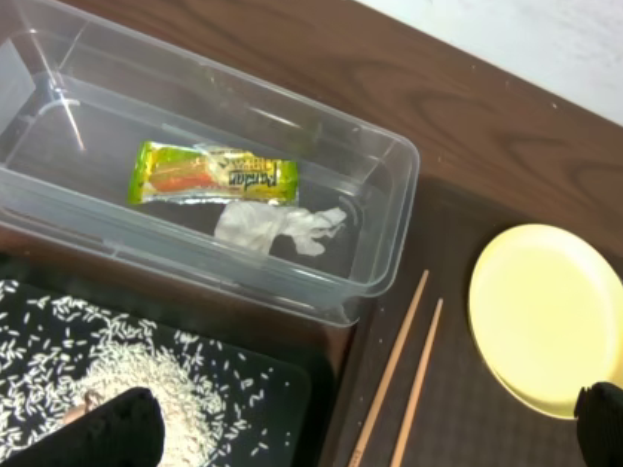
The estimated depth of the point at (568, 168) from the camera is 53 cm.
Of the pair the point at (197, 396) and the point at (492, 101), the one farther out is the point at (492, 101).
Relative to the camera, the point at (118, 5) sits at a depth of 49 cm.
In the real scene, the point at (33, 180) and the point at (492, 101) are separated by 46 cm, point to point.
